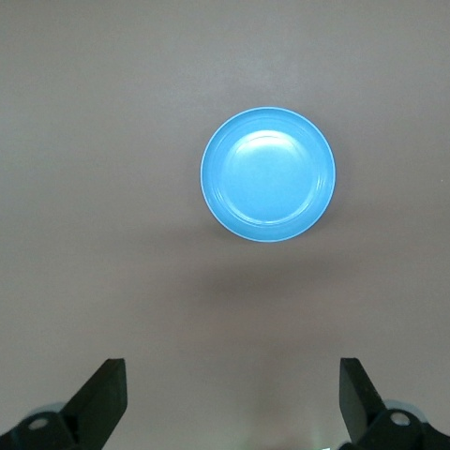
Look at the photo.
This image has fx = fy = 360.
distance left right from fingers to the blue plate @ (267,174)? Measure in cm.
Laterally, the blue plate @ (267,174) lies away from the gripper tips by 2.6 cm to the right.
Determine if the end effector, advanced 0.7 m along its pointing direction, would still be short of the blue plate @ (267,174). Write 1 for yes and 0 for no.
0
